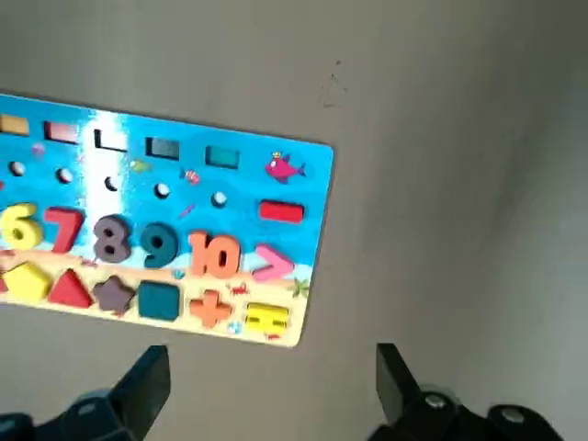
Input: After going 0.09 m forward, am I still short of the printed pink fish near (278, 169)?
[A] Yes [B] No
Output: A
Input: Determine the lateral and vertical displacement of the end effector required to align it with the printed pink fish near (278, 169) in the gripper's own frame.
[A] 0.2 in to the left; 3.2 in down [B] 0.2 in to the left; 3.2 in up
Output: B
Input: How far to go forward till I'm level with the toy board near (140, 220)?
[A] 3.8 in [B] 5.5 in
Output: B
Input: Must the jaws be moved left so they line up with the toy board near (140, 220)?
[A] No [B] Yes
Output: B
